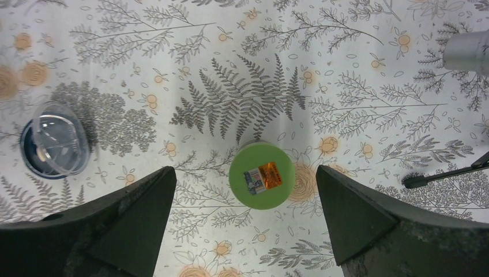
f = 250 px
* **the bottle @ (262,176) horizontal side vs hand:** right
